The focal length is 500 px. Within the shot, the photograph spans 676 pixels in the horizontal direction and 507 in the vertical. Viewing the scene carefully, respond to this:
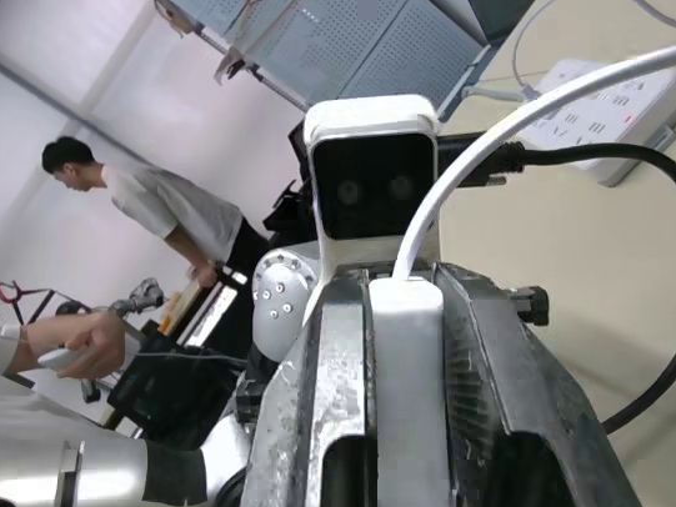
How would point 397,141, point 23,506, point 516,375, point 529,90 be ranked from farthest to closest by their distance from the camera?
point 529,90 > point 23,506 > point 397,141 > point 516,375

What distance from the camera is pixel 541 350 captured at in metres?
0.07

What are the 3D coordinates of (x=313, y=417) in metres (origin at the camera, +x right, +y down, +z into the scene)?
(-0.003, 0.020, 0.060)

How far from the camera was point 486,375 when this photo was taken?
0.06m

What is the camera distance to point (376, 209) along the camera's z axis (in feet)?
0.56

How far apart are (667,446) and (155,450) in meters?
0.29

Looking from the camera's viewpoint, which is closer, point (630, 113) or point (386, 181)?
point (386, 181)

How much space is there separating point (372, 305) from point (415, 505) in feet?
0.10

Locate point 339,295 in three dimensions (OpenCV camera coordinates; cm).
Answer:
(0.0, 0.7, 7.8)

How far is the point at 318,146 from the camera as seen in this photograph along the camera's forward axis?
153 millimetres

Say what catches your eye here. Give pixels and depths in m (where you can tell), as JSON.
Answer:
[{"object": "person", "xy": [145, 207]}, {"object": "switch", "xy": [404, 379], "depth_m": 0.081}]

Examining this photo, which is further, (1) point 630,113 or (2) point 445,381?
(1) point 630,113

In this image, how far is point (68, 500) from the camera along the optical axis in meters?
0.28

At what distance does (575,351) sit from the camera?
29.2 centimetres

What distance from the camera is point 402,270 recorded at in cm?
9.6

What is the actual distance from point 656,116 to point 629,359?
0.17 metres

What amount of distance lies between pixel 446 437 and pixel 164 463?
0.948 feet

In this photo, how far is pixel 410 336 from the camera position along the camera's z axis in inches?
3.23
